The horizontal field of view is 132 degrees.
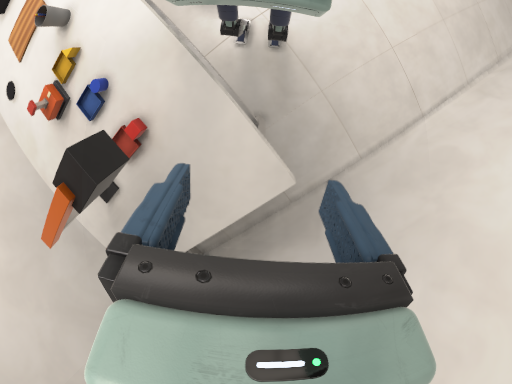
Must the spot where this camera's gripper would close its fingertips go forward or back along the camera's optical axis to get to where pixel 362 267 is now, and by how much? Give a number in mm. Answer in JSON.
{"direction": "back", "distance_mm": 86}

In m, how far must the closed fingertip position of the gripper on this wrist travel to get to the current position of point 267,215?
1.54

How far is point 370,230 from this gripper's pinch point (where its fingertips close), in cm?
7.9

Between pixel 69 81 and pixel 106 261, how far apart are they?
85.5 centimetres

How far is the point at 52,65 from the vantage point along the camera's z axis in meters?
0.47

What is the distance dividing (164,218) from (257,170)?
1.903 ft

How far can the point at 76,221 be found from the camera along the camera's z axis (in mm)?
1087

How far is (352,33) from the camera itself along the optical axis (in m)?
1.02

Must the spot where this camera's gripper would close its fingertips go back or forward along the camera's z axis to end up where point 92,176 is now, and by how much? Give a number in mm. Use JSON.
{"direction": "forward", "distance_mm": 186}

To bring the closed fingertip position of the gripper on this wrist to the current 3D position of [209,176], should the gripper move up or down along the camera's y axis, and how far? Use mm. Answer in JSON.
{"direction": "up", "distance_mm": 46}

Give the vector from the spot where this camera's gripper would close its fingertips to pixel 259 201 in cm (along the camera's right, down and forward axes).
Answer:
(1.0, 3.3, 56.6)

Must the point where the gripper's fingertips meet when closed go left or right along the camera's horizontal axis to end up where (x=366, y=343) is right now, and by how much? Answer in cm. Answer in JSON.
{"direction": "right", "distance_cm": 2.7}

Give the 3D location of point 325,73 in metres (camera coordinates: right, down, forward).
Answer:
(0.420, -0.716, 1.166)

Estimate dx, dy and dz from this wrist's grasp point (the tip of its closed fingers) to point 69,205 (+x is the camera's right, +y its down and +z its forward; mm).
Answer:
(-397, 31, 201)

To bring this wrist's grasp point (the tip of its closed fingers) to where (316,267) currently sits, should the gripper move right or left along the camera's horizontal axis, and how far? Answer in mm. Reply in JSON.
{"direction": "right", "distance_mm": 18}

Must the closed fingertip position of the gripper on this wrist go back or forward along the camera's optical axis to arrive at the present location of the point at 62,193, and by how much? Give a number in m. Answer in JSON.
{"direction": "forward", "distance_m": 0.177}

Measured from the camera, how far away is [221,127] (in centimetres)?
60.5

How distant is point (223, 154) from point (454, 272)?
0.89 meters

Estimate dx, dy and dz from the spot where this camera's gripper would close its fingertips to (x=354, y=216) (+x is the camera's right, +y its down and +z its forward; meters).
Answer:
(0.052, 0.015, -0.040)

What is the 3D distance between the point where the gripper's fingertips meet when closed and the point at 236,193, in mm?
559
